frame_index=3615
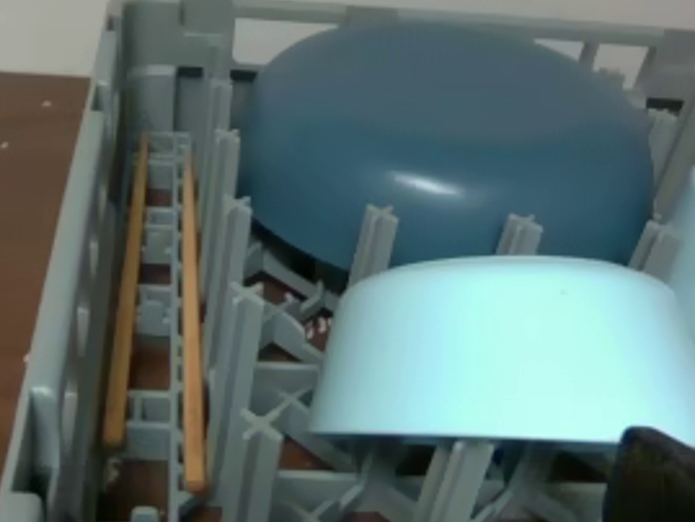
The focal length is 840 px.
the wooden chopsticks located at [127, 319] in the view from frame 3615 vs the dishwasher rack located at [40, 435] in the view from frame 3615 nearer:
the dishwasher rack
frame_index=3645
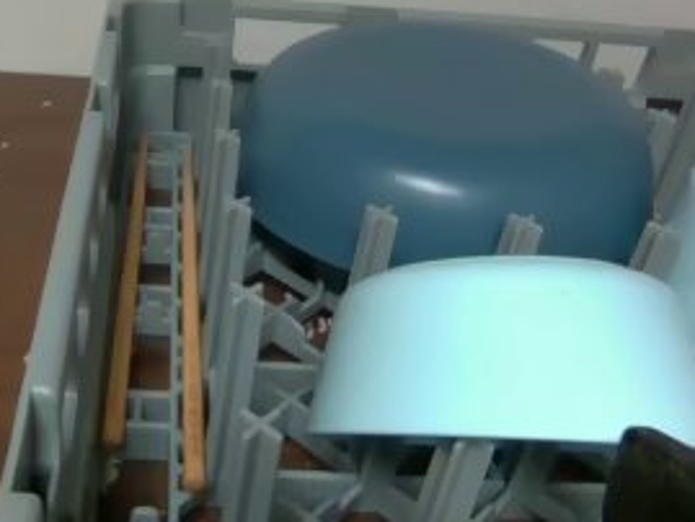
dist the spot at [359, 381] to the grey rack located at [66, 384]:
77 millimetres
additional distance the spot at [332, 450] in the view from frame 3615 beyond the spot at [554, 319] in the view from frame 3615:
91 millimetres
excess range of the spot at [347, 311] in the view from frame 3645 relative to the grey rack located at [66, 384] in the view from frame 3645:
44 millimetres
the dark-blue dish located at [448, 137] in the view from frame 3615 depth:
351 millimetres
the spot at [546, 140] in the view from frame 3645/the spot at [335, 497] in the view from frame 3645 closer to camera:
the spot at [335, 497] in the view from frame 3645
